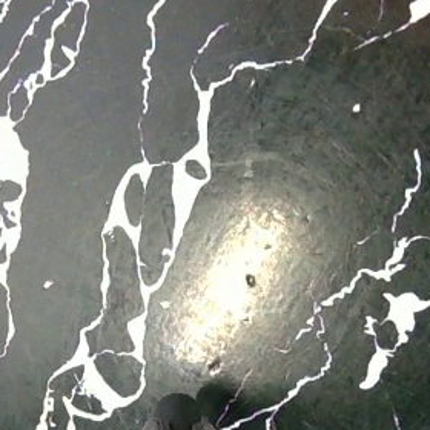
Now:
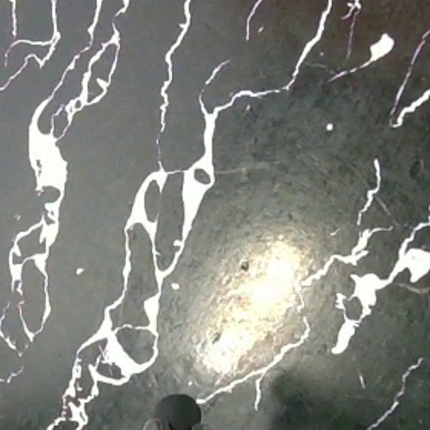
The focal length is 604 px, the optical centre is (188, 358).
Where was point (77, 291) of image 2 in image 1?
[46, 308]
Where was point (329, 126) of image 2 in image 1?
[356, 107]
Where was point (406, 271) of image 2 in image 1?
out of view
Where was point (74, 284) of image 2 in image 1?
[42, 301]
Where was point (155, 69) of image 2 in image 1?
[135, 35]
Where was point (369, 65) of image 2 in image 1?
[407, 28]
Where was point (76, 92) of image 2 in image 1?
[36, 64]
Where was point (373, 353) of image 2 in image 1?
[411, 390]
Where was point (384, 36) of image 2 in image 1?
out of view
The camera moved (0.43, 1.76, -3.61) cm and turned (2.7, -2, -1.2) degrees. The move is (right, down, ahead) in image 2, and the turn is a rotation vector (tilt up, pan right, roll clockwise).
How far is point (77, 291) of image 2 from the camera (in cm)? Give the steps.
In image 1: (46, 308)
Lens distortion: small
With the camera's turn undone = (46, 308) rotated by (-2.7, 2, 1.2) degrees = (69, 334)
Disparity in y = 334 − 291 = 43 px
Pixels from centre = 334 − 358 = -24 px
Depth = (focal length × move down − pixels from centre × move ahead) ÷ disparity = (604 × 1.76 − (-24) × (-3.61)) ÷ 43 = (1063.04 − 86.64) ÷ 43 = 976.4 ÷ 43 = 22.7 cm
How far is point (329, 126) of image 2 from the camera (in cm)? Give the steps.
In image 1: (356, 107)
Lens distortion: small
With the camera's turn undone = (356, 107) rotated by (-2.7, 2, 1.2) degrees = (381, 141)
Disparity in x = 381 − 329 = 52 px
Pixels from centre = 381 − 188 = 193 px
Depth = (focal length × move right − pixels from centre × move ahead) ÷ disparity = (604 × 0.43 − 193 × (-3.61)) ÷ 52 = (259.72 − (-696.73)) ÷ 52 = 956.45 ÷ 52 = 18.4 cm
